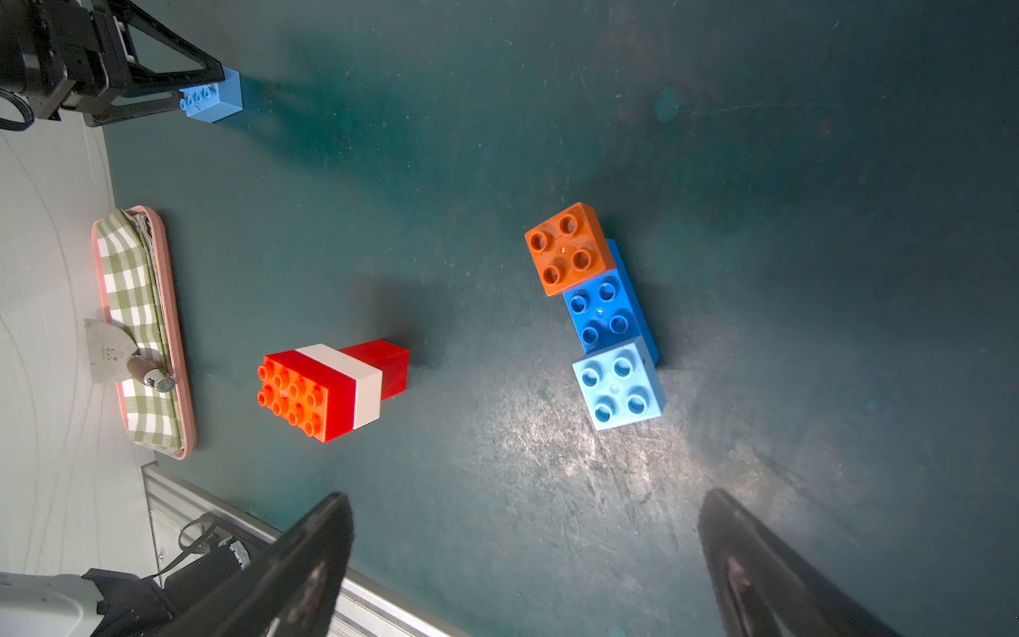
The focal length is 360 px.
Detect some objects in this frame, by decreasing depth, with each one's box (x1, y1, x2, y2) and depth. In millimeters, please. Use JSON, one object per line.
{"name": "green checkered pencil case", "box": [92, 206, 196, 459], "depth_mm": 450}
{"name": "red toy brick", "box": [339, 340, 409, 401], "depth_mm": 261}
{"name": "orange toy brick", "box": [257, 351, 356, 443], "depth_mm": 205}
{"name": "orange toy brick", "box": [526, 203, 615, 297], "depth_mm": 168}

